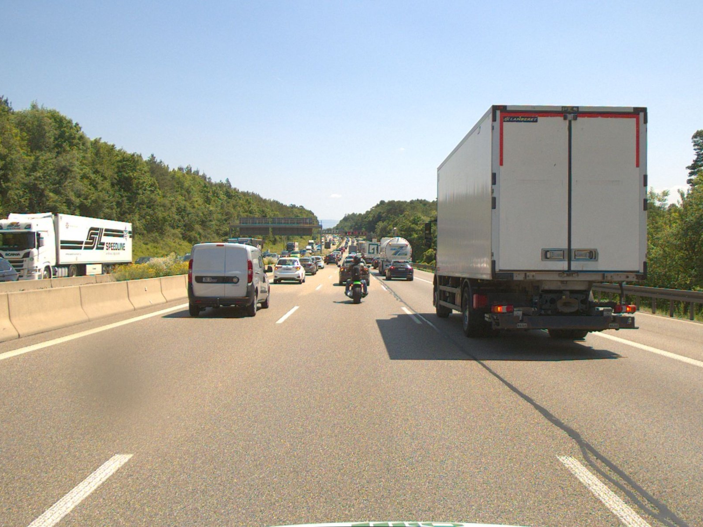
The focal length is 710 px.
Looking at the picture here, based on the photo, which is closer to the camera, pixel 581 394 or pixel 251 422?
pixel 251 422

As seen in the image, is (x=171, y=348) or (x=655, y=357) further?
(x=171, y=348)

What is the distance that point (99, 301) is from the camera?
18.1 meters

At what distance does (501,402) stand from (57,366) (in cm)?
621

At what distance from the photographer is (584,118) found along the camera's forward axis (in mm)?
11232

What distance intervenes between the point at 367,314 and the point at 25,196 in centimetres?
6961

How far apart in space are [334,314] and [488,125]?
8.96m

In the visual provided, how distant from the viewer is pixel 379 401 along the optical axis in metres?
7.68

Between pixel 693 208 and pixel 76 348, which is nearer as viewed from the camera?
pixel 76 348

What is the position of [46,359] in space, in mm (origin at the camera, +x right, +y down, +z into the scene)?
(-4606, 1373, 10840)

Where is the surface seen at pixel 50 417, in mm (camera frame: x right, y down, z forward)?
(-2882, 1404, 6880)

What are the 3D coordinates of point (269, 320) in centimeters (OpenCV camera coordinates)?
(-202, 134, 1753)

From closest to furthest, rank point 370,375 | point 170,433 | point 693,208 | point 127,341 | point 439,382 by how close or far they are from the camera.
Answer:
point 170,433 → point 439,382 → point 370,375 → point 127,341 → point 693,208

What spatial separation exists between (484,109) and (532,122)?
0.80 metres

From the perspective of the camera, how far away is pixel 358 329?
612 inches

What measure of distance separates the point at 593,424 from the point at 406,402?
1.94 metres

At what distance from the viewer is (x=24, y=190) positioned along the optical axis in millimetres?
76351

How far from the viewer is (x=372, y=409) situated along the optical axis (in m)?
7.29

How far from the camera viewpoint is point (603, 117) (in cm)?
1123

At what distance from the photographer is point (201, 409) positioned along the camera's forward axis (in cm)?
724

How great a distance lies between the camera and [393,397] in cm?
790

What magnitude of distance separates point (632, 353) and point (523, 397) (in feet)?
16.0

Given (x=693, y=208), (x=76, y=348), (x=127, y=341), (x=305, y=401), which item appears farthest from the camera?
(x=693, y=208)
